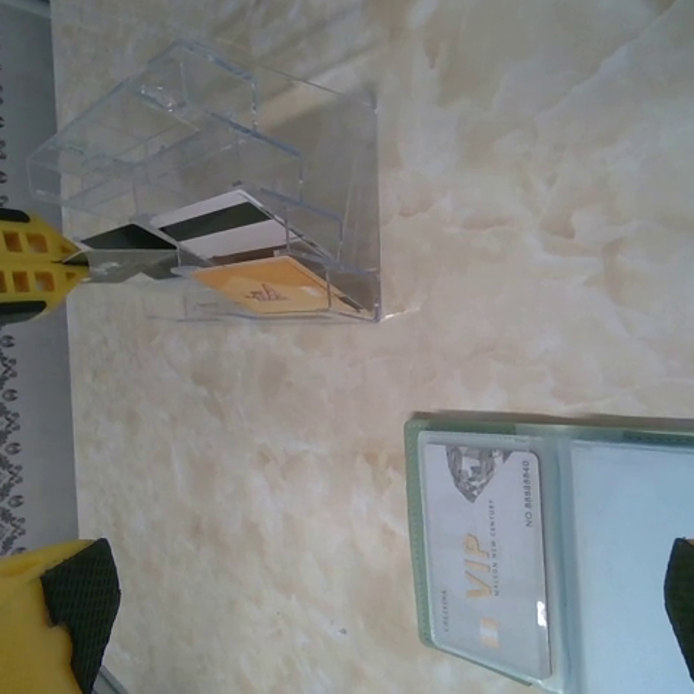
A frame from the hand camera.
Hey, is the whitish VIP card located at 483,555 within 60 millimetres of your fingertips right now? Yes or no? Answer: no
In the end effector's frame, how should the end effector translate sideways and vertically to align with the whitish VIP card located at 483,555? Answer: right 38 millimetres / down 100 millimetres
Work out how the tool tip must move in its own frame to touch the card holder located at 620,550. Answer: right 77 millimetres / down 70 millimetres / forward 73 millimetres
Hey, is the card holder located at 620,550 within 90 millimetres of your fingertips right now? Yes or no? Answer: no
